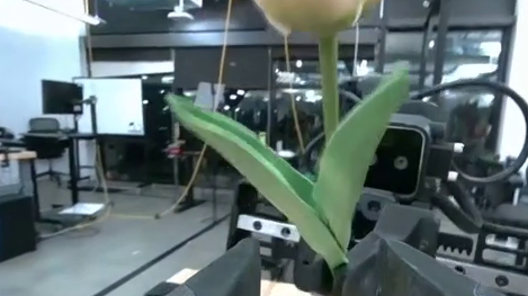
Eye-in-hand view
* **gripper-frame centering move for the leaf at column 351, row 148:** right: 1.0 centimeters and up: 3.0 centimeters
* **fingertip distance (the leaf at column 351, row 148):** 3.4 centimeters
